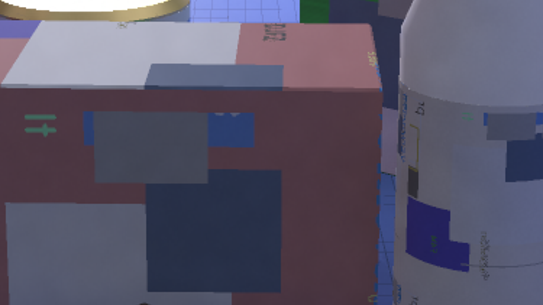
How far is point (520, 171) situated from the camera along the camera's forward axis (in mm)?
385

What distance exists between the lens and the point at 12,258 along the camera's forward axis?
0.429 m

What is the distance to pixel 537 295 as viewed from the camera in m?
0.398

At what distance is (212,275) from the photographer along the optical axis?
0.429 metres

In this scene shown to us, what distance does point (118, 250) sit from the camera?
0.427 meters

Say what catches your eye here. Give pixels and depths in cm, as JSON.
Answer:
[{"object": "box", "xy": [15, 175], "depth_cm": 42.1}, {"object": "bottle", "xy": [490, 142], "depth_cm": 38.3}]

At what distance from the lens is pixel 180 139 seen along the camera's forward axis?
1.369 ft
